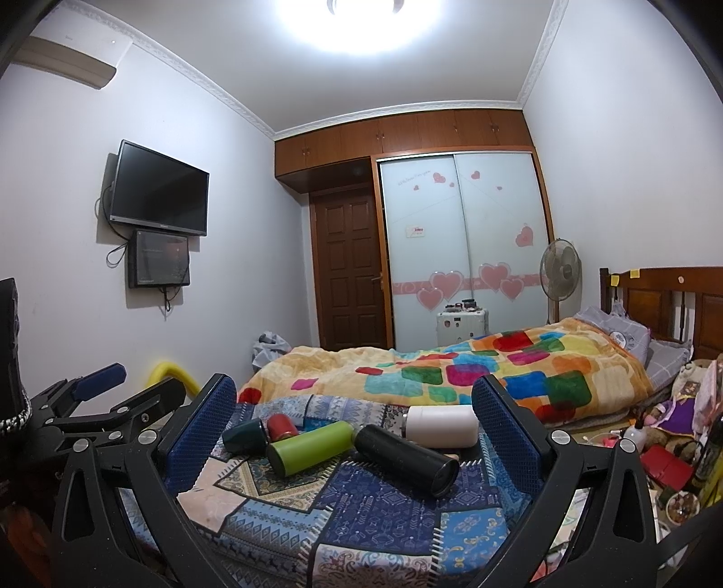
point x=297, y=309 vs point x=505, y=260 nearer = point x=505, y=260
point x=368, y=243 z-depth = 9.9 feet
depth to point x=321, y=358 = 3.8 feet
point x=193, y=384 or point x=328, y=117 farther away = point x=328, y=117
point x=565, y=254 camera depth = 4.9 feet
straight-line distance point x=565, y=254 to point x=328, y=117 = 7.9 feet
